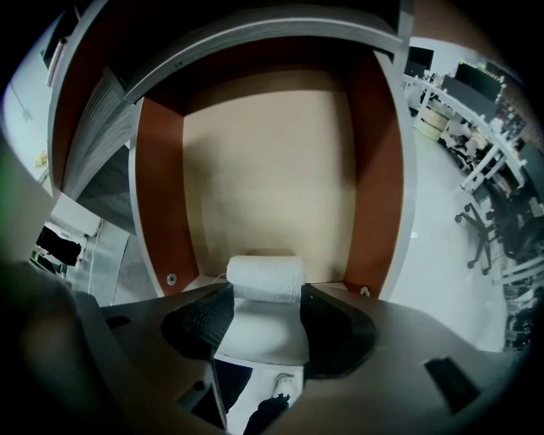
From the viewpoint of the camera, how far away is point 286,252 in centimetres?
14.1

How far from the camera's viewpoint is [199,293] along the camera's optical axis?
67mm

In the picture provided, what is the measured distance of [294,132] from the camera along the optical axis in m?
0.112

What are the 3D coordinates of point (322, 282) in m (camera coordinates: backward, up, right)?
(-0.149, -0.081, 0.069)

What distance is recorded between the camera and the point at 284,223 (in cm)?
13.4

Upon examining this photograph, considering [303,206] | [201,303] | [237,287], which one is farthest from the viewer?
[303,206]

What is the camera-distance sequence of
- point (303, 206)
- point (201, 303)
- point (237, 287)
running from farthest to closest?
point (303, 206)
point (237, 287)
point (201, 303)

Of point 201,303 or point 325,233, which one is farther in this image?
point 325,233

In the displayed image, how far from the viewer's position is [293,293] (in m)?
0.091

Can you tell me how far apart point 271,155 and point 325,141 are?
5.7cm

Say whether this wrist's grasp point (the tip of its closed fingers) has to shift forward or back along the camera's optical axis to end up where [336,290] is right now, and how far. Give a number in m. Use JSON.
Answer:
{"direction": "back", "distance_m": 0.033}

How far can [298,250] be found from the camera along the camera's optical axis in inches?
5.48

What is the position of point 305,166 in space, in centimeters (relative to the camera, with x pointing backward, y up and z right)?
(-11.8, 5.3, 3.6)

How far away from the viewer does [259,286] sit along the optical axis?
3.74 inches

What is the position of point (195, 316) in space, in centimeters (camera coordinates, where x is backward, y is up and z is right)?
(-5.1, -4.9, -3.7)

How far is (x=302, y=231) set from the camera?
0.439 feet

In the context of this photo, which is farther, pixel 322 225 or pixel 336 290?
pixel 322 225

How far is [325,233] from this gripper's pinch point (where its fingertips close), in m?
0.081

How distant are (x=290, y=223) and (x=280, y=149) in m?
0.076

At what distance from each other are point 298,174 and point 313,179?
0.015m

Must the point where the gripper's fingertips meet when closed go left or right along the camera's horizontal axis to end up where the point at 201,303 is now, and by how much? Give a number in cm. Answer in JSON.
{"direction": "left", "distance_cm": 3.0}

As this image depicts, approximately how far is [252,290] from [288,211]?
3.21 inches

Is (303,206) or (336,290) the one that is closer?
(336,290)

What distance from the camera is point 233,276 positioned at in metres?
0.100

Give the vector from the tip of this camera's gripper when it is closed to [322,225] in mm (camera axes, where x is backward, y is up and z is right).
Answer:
(-23, 47, 63)

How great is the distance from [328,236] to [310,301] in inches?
2.98

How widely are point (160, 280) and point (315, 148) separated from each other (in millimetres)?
208
